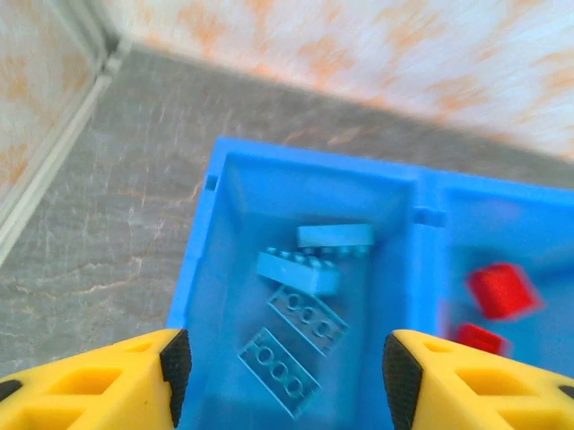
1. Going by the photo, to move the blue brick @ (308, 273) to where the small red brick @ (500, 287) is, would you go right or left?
Right
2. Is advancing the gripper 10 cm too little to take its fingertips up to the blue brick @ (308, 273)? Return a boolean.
True
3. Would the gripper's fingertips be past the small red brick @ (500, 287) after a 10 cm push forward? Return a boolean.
False
